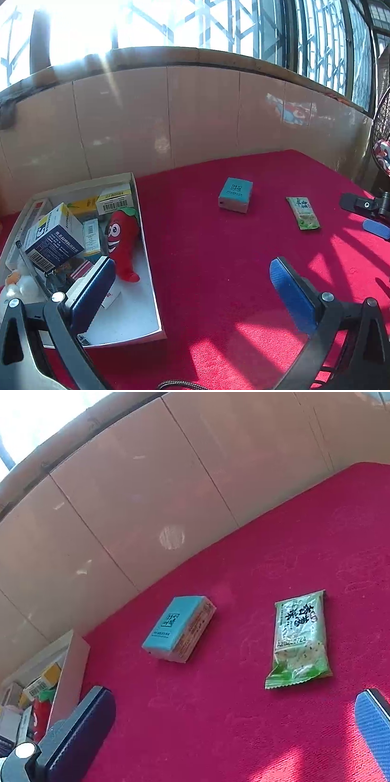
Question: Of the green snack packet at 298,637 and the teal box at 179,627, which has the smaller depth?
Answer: green snack packet

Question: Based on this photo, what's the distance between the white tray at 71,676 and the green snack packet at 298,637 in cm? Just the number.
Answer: 30.1

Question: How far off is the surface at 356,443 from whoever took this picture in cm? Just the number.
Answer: 42.9

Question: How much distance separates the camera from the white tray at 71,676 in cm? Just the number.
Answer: 35.8

